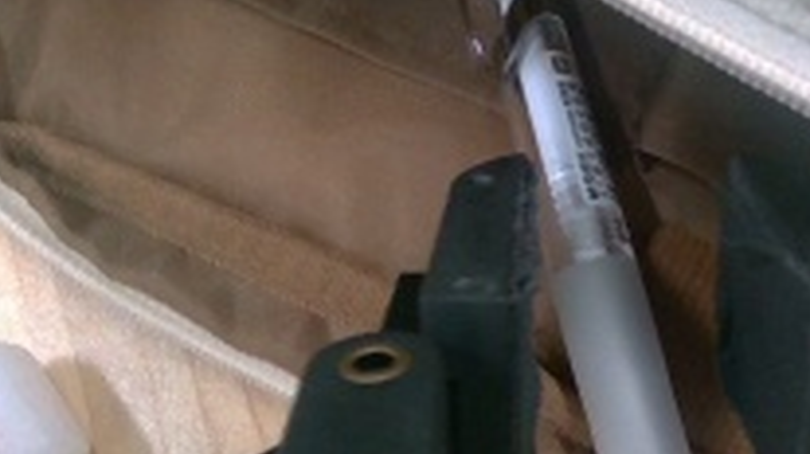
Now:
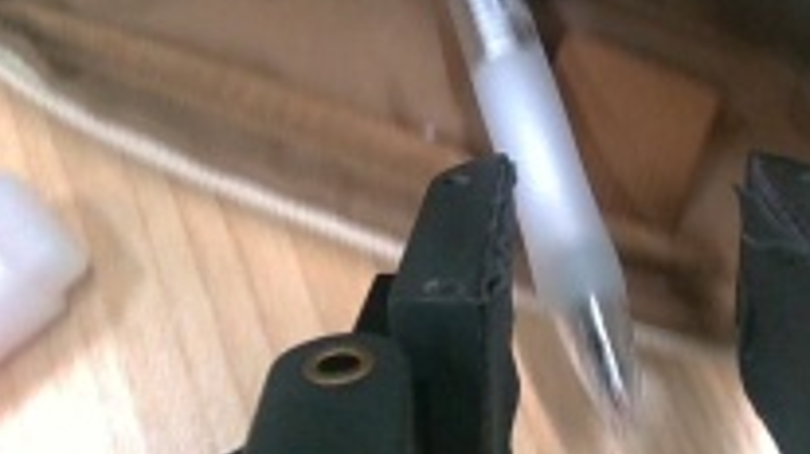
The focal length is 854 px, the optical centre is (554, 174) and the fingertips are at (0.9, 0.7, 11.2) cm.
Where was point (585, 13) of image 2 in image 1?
[670, 196]
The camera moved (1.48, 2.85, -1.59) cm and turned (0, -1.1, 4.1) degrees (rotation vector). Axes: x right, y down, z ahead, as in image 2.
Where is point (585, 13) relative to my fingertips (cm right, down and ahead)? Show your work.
Match in image 1: (670, 196)
Lens distortion: small
Corrected for the turn = (670, 196) rotated by (0, 1.1, -4.1) degrees = (688, 187)
Parallax in y = 187 - 13 = 174 px
Pixels from centre = 187 - 174 = 13 px
Depth = (focal length · move down - pixels from centre · move ahead) / parallax = (854 · 2.85 - 13 · (-1.59)) / 174 = (2433.9 - (-20.67)) / 174 = 2454.57 / 174 = 14.1 cm
Right of the camera = (x - centre x) · depth / focal length = (585 - 554) · 14.1 / 854 = 0.5 cm
Down from the camera = (y - centre y) · depth / focal length = (13 - 174) · 14.1 / 854 = -2.7 cm
Offset = (right, down, depth) - fingertips = (0.5, -2.7, 14.1) - (0.9, 0.7, 11.2) = (-0.4, -3.4, 2.9) cm
Between the fingers? no
